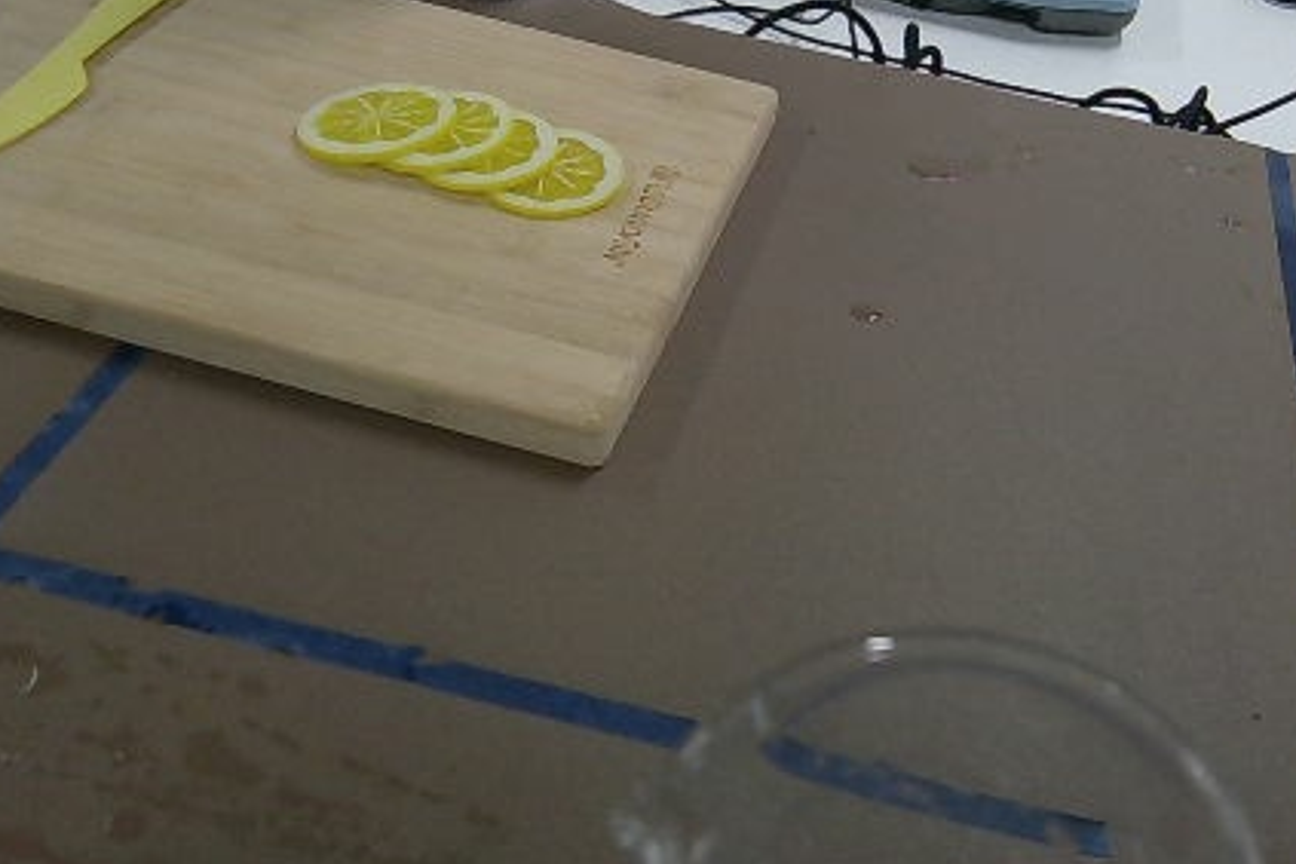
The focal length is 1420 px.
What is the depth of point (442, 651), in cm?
38.2
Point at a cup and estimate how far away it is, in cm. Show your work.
Location: (932, 819)
Edge pixels: (620, 824), (1245, 824)
Size in pixels = 1245 − 620 = 625 px
True size ≈ 16.5 cm
Depth = focal length × true size ÷ size in pixels = 1420 × 16.5 ÷ 625 = 37.5 cm
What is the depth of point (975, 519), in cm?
45.4
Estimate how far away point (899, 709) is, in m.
0.386
